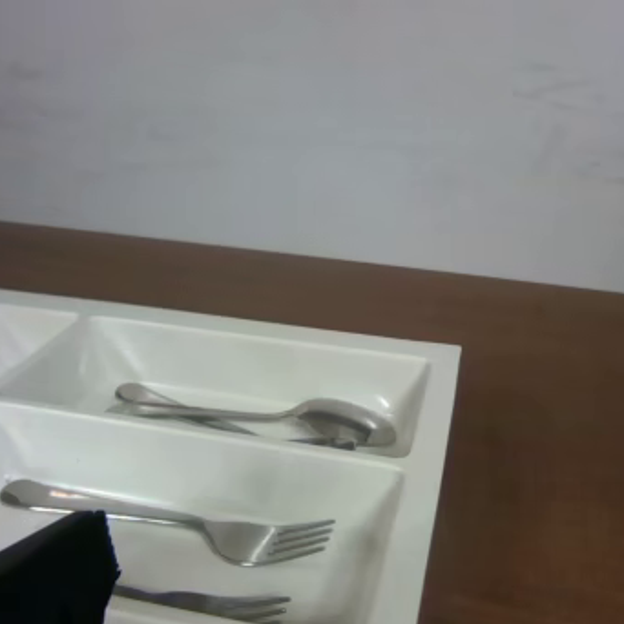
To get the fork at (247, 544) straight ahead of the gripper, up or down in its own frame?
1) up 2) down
2
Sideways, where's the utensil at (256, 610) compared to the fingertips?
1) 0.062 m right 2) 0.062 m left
2
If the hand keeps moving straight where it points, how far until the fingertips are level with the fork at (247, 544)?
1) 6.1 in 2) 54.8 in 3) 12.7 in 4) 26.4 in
1
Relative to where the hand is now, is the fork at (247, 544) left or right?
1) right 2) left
2
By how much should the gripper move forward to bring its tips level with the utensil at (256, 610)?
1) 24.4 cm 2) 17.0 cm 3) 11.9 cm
3
